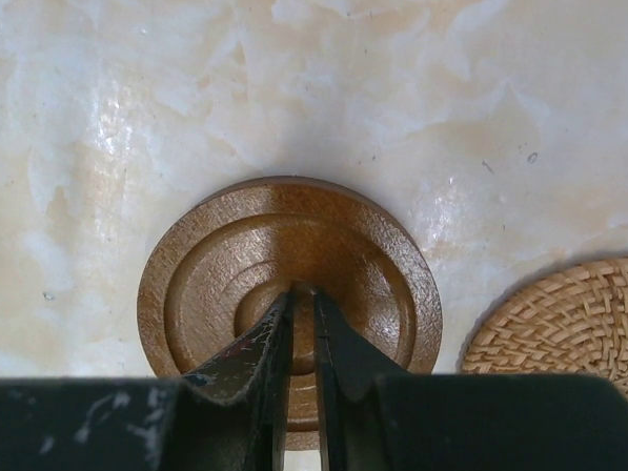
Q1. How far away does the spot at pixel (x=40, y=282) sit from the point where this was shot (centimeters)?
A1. 16.0

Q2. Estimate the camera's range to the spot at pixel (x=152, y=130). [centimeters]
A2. 13.8

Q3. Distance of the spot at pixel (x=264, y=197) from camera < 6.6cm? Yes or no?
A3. No.

